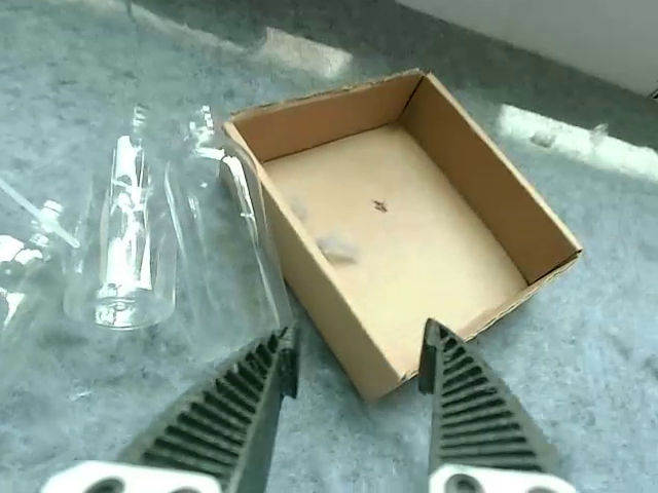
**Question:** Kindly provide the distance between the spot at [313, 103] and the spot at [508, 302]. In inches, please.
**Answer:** 6.3 inches

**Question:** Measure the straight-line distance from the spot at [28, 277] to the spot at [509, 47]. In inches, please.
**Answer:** Approximately 17.2 inches.

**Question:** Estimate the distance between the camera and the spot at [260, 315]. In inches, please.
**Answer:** Looks like 9.1 inches.

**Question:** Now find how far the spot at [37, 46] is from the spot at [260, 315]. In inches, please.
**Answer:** My estimate is 8.3 inches.

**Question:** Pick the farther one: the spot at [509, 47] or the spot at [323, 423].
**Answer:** The spot at [509, 47] is further.

